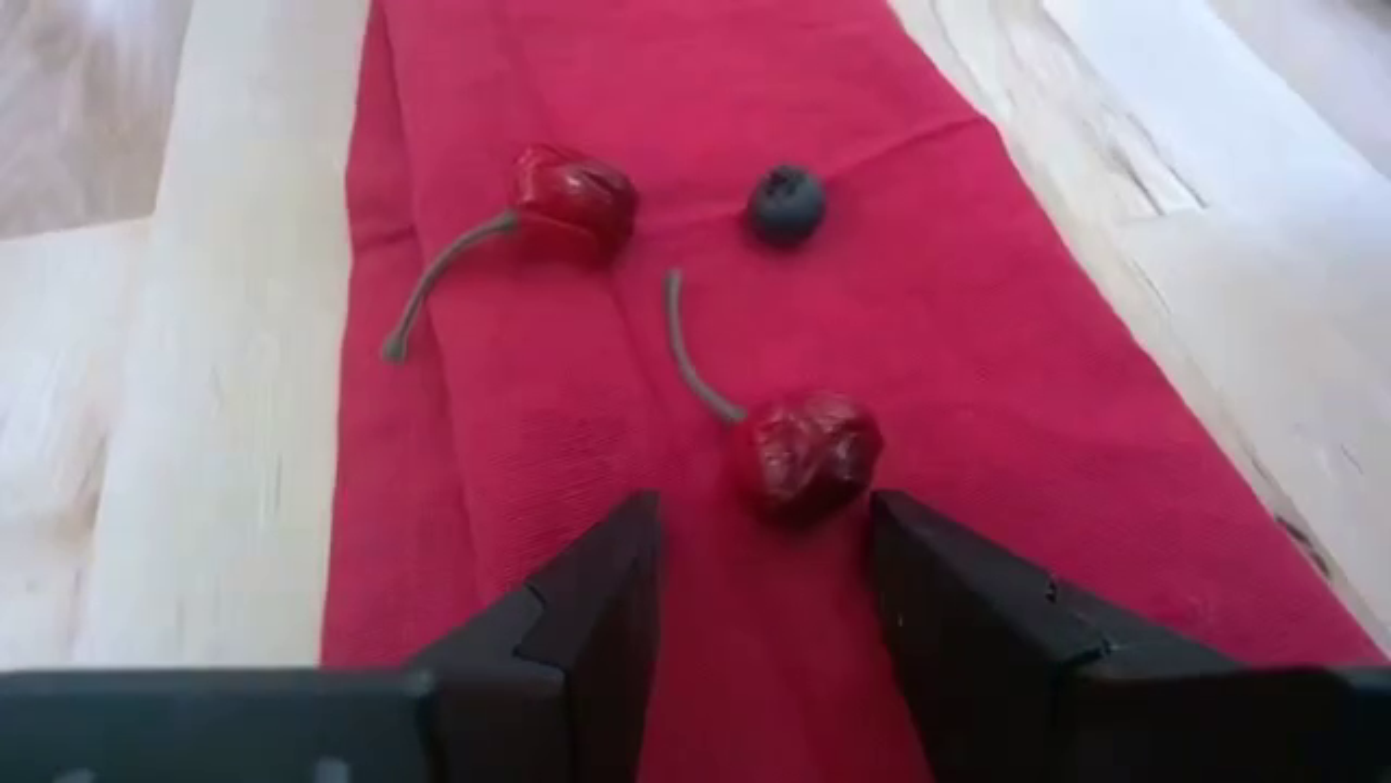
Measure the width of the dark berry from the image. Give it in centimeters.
1.3
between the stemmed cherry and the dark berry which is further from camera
dark berry
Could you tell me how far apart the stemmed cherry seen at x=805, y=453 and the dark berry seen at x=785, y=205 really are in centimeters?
5.3
